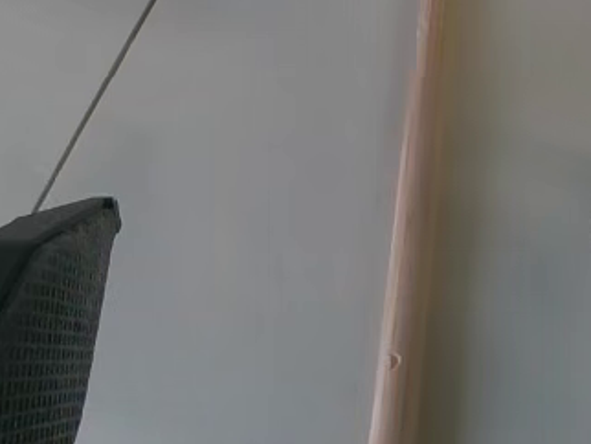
Could you estimate how far the point at <323, 338> is from the camera? Reply in plain English.
Answer:
It's 12.1 cm away.
Could you estimate how far the point at <66, 400> is from the camera? Reply in plain English.
Answer:
It's 8.3 cm away.
Could you estimate how far the point at <540, 77> is from the camera? Reply in plain English.
Answer:
It's 11.8 cm away.
Could you estimate how far the point at <358, 228> is from the camera? Reply in plain English.
Answer:
It's 12.3 cm away.
Could you estimate how far the point at <226, 184> is from the camera? Reply in plain English.
Answer:
It's 13.1 cm away.
